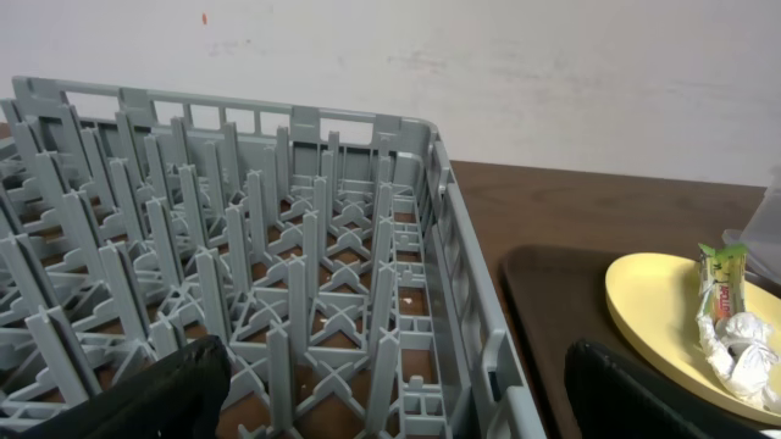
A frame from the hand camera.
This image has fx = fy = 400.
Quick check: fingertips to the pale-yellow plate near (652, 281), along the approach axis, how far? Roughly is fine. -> 26cm
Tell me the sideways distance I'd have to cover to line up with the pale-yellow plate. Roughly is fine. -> right by 26cm
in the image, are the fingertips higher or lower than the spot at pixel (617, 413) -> higher
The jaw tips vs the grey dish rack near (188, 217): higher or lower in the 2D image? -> lower
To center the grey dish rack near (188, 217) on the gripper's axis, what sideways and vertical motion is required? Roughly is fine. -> left by 18cm and down by 8cm
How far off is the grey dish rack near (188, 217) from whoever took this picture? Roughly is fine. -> 34cm
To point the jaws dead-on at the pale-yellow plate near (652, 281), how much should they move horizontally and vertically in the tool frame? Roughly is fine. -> right by 26cm and down by 16cm
